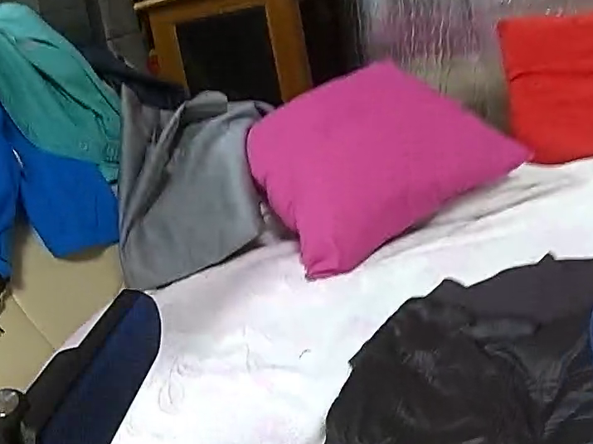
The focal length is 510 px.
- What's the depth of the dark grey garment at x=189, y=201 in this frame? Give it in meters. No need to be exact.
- about 0.84 m
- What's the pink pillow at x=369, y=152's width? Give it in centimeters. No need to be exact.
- about 36 cm
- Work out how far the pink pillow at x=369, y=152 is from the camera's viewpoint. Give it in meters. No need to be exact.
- about 0.80 m
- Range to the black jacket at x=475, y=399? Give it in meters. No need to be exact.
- about 0.41 m
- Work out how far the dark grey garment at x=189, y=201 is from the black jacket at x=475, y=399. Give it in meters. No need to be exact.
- about 0.61 m
